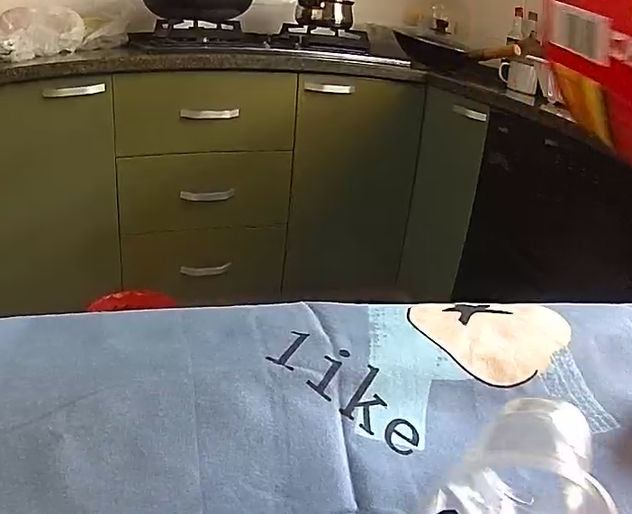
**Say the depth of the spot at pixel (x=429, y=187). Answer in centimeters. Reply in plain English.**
Looking through the camera, the spot at pixel (x=429, y=187) is about 160.3 cm away.

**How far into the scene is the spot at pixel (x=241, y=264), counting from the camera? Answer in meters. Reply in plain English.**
In camera coordinates, the spot at pixel (x=241, y=264) has a depth of 1.555 m.

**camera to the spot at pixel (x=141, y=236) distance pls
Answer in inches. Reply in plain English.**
The z-distance from the camera to the spot at pixel (x=141, y=236) is 55.0 in.

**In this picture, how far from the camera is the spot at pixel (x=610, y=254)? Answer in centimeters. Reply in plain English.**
The depth of the spot at pixel (x=610, y=254) is 103.1 cm.

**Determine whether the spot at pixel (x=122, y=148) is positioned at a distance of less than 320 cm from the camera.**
yep

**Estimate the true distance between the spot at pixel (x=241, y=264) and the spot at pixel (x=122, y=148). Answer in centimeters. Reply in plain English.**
The straight-line distance between the spot at pixel (x=241, y=264) and the spot at pixel (x=122, y=148) is 47.2 cm.

